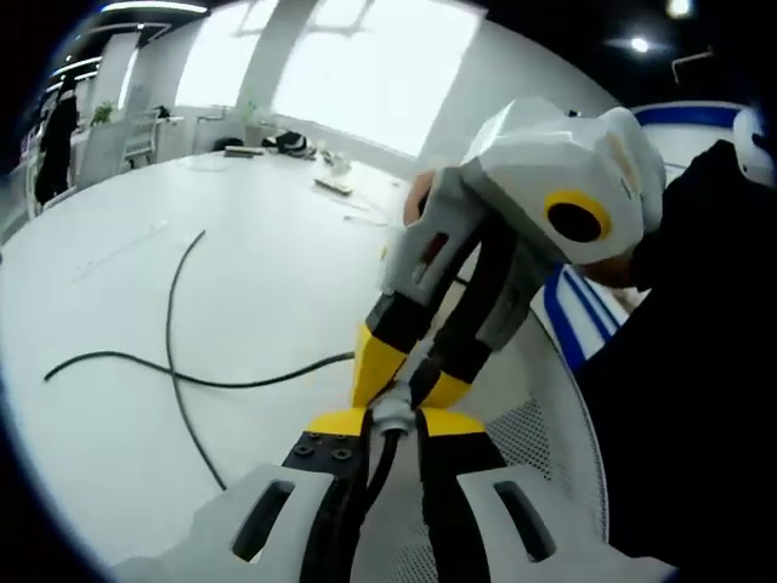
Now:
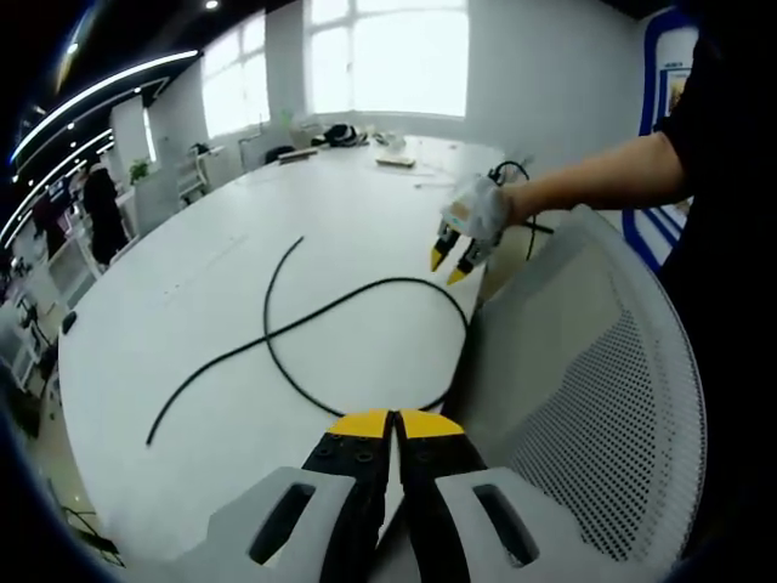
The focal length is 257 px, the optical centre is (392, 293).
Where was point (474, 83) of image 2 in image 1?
[437, 127]
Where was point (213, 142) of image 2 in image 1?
[175, 110]
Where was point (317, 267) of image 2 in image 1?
[226, 284]
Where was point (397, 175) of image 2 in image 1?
[330, 201]
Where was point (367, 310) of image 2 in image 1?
[266, 345]
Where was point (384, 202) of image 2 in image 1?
[310, 227]
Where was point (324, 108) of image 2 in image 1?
[287, 111]
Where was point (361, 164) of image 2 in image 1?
[299, 179]
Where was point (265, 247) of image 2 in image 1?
[181, 246]
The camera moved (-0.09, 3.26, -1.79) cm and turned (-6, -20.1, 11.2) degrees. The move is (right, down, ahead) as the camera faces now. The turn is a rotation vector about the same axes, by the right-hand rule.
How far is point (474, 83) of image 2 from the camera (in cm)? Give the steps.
Same point in image 1: (437, 127)
Lens distortion: too large to triangulate
Depth ≈ 150.9 cm
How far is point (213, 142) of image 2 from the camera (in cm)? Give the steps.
Same point in image 1: (175, 110)
Lens distortion: too large to triangulate
Depth ≈ 275.6 cm
